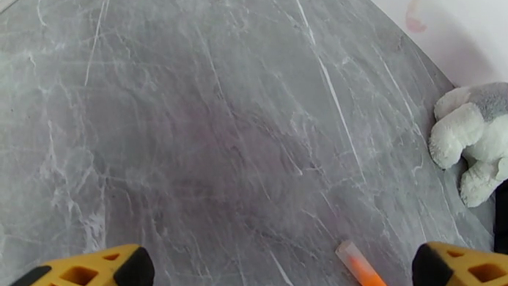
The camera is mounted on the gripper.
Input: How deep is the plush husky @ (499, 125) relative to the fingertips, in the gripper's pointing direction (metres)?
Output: 0.192 metres
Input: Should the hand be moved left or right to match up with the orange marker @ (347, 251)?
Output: right
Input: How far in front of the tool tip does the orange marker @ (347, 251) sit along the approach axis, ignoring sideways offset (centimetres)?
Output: 7.7 centimetres
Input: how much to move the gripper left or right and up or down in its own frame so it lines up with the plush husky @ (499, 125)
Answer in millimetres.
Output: right: 248 millimetres; down: 62 millimetres
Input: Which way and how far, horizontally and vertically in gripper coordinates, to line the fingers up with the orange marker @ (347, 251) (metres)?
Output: right: 0.043 metres; down: 0.098 metres
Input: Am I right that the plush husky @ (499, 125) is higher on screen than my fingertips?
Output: yes
